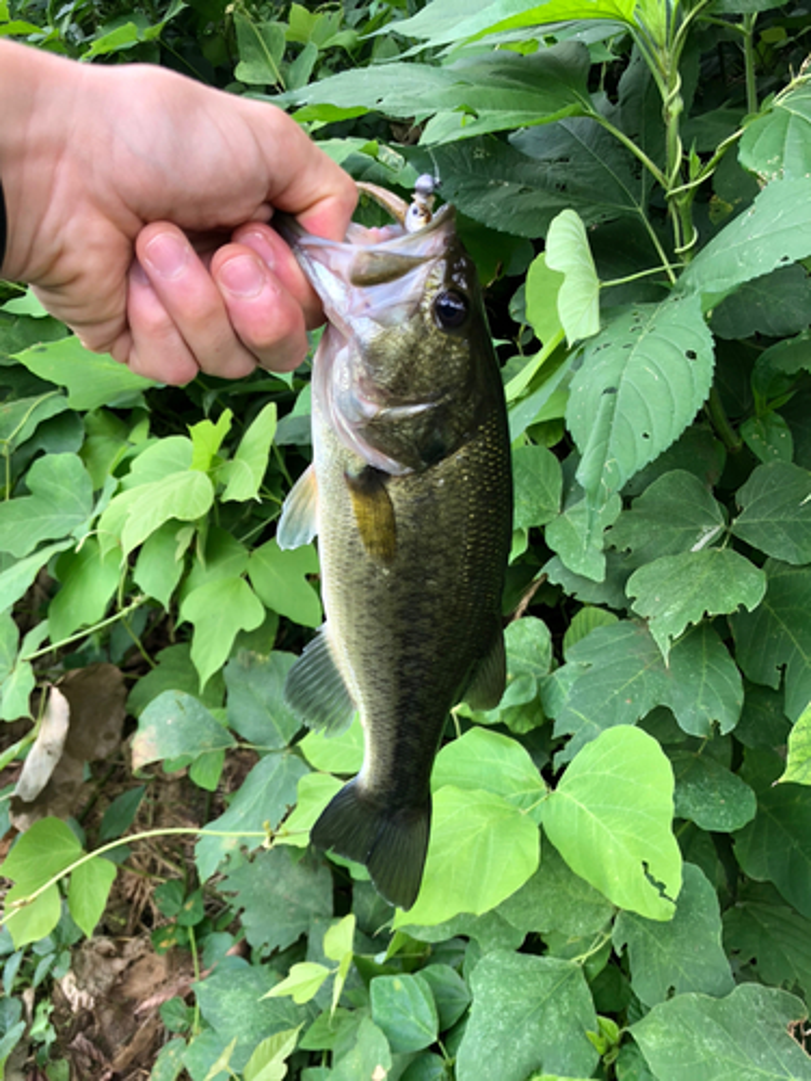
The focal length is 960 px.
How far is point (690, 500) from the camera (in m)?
0.475
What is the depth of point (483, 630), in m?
0.400
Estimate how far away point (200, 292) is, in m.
0.379
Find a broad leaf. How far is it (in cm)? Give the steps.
Pixel: (639, 390)
Edges: (587, 491), (688, 297)
Size in the image = sqrt((688 - 587)^2 + (491 - 297)^2) = 219 px
Actual size: about 8.8 cm
Depth = focal length * actual size / size in the image = 960 * 8.8 / 219 = 38.6 cm
